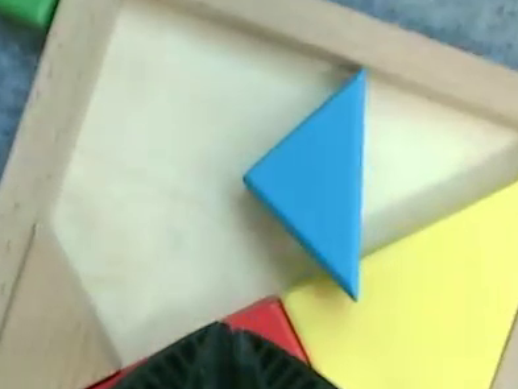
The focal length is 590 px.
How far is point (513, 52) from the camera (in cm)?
13.5
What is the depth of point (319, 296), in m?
0.124
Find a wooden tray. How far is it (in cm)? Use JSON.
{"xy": [125, 239], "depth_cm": 12.7}
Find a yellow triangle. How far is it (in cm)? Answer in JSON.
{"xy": [413, 351], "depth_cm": 12.6}
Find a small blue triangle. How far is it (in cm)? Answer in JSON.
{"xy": [307, 179], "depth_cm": 12.0}
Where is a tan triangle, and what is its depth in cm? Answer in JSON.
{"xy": [52, 351], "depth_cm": 12.0}
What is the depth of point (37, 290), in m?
0.120
